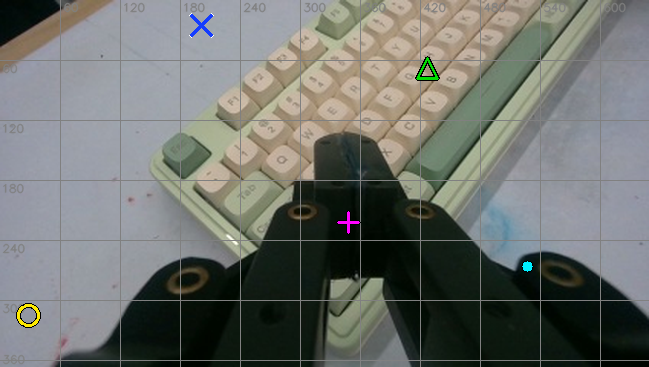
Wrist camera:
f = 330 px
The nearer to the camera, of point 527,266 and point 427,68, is point 527,266.
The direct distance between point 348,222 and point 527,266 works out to 0.041m.
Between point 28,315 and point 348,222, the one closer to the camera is point 348,222.
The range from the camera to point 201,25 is 0.290m.
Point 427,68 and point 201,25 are 0.212m apart.
